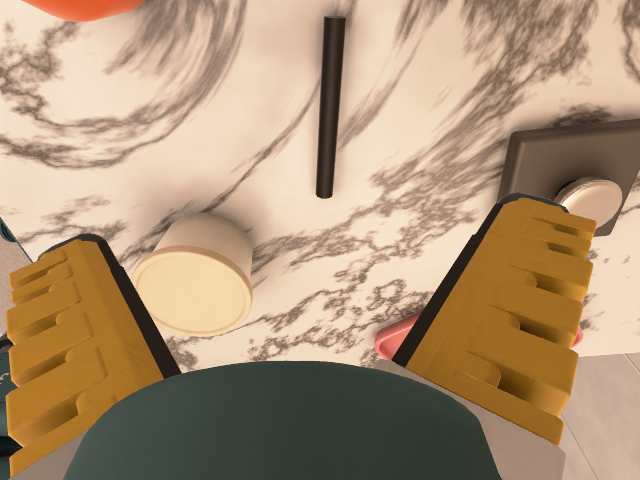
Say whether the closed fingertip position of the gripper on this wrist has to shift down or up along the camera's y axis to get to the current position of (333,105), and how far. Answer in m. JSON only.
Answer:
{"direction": "up", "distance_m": 0.108}

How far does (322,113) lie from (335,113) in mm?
10

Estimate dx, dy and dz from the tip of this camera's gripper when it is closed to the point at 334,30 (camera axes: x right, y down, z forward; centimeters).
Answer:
(1.6, -14.8, 13.7)

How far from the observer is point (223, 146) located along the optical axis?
1.049 feet

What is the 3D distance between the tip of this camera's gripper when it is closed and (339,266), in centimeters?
28.6

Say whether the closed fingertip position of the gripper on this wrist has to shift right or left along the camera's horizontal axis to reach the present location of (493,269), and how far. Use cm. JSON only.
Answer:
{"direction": "right", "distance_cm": 4.3}

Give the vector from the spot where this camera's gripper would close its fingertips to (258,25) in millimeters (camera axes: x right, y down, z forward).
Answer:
(-38, -158, 148)

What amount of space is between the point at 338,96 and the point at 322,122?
0.076ft

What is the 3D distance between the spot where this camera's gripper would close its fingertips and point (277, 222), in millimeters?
253

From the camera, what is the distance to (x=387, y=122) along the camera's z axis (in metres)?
0.310

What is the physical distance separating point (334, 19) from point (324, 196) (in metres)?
0.137

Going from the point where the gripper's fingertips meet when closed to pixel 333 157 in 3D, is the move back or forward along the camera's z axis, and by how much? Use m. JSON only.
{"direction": "forward", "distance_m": 0.195}

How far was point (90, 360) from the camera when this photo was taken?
0.230ft

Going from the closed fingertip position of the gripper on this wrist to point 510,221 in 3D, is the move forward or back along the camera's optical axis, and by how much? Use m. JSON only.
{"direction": "back", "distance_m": 0.026}

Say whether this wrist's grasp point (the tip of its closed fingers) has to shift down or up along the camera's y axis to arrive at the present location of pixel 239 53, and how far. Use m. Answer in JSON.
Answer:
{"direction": "up", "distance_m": 0.143}

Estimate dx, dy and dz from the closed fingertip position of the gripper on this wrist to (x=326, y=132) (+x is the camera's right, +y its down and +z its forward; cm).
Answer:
(1.1, -9.0, 18.0)

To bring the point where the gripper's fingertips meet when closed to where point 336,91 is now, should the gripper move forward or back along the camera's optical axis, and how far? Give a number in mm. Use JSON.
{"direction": "forward", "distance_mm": 162}

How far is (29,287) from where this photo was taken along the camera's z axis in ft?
0.299

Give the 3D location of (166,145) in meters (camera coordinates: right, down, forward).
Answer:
(-0.131, -0.081, 0.318)

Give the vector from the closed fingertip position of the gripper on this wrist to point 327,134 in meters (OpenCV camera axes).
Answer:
(0.012, -0.089, 0.181)
